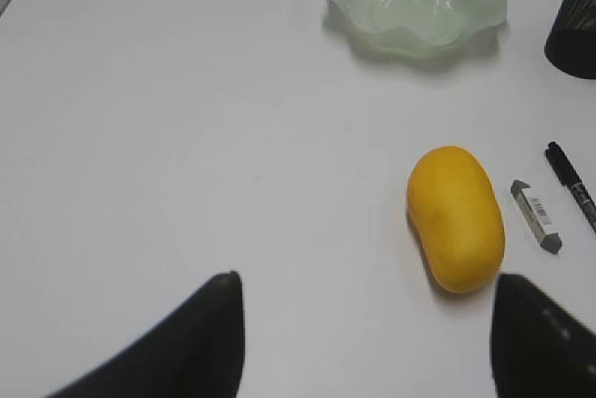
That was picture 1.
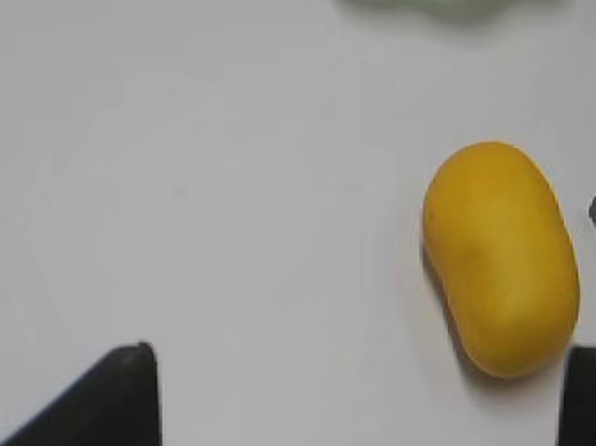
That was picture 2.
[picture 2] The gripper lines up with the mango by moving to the right.
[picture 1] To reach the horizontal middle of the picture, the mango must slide left.
